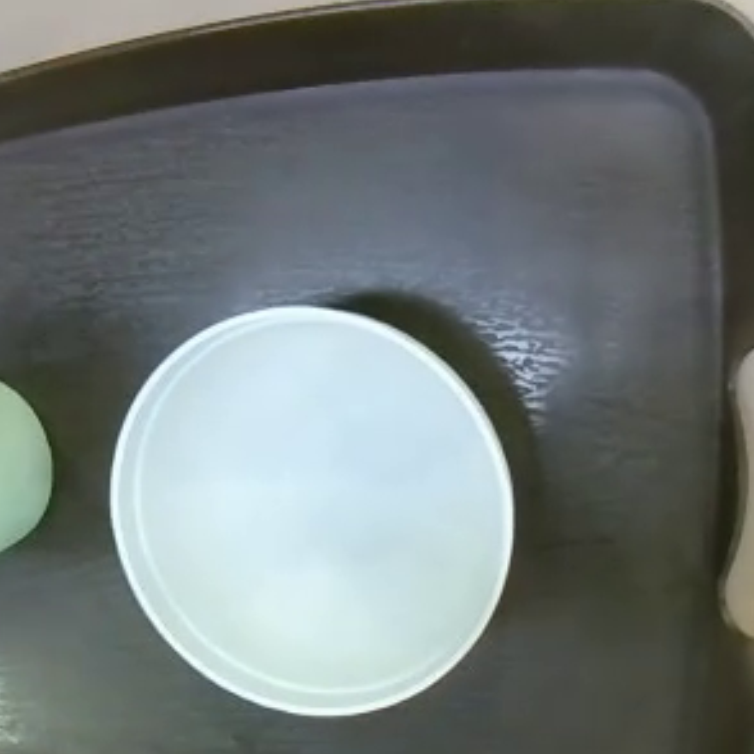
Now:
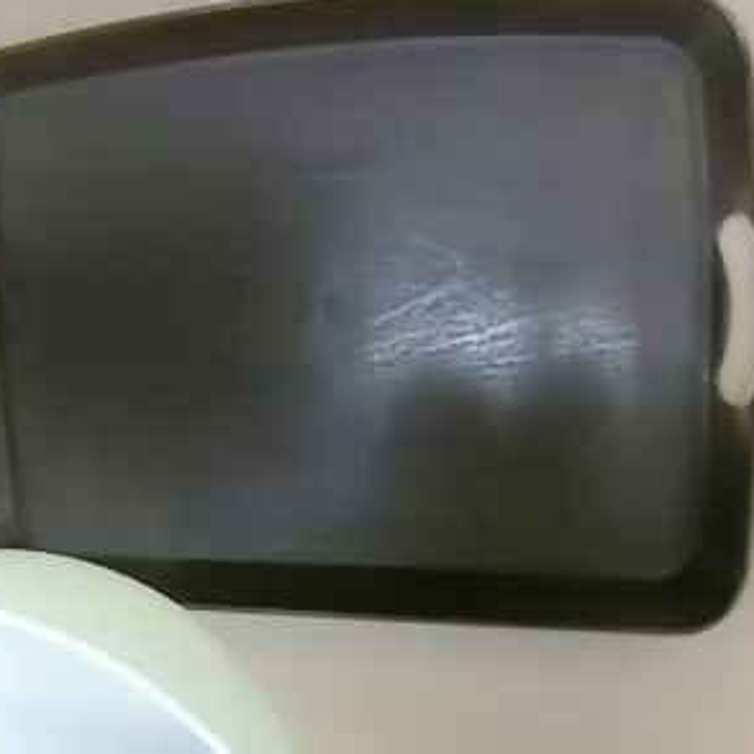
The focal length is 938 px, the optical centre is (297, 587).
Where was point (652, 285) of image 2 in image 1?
[637, 454]
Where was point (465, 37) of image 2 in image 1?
[361, 84]
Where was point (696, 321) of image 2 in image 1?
[700, 505]
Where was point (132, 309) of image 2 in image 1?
out of view
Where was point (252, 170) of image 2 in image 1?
[85, 292]
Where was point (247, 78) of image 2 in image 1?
[73, 163]
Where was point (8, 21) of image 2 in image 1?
out of view
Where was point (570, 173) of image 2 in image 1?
[517, 286]
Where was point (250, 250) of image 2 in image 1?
[88, 401]
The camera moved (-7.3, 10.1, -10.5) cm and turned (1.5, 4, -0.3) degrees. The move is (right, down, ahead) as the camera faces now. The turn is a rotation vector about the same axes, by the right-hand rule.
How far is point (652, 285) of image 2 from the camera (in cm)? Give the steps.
In image 1: (637, 454)
Lens distortion: too large to triangulate
Depth by eye ≈ 38.1 cm
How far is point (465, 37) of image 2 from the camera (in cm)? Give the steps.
In image 1: (361, 84)
Lens distortion: too large to triangulate
Depth by eye ≈ 36.8 cm
